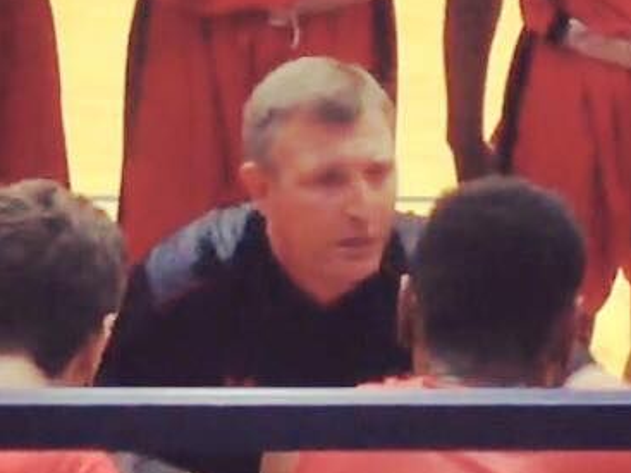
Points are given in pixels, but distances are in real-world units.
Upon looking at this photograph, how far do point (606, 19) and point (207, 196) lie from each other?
72 centimetres

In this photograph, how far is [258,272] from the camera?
5.76 metres

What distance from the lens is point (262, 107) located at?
5.97 meters

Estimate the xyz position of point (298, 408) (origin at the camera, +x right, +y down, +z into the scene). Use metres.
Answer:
(-0.01, 0.10, 2.80)

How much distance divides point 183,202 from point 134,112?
143 mm

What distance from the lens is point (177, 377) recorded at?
5.66m

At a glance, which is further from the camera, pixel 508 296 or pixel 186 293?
pixel 186 293

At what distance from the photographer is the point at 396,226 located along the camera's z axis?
599cm

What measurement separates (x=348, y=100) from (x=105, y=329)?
1.14 m

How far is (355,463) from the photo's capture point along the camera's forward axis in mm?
4469

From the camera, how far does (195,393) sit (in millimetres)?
2801

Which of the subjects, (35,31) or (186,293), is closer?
(186,293)

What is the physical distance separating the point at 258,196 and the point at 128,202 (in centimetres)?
117

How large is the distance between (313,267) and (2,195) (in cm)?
81

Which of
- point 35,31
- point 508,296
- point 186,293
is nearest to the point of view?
point 508,296

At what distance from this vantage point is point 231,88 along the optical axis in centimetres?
681

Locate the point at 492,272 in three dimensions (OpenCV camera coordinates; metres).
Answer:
(0.17, 0.03, 4.67)

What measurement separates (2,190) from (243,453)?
2285mm

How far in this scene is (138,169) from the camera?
276 inches

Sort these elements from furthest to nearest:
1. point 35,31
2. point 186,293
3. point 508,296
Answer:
point 35,31 → point 186,293 → point 508,296

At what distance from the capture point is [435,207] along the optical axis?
16.2 ft

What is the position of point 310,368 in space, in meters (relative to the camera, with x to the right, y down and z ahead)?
(-0.01, 0.15, 5.77)
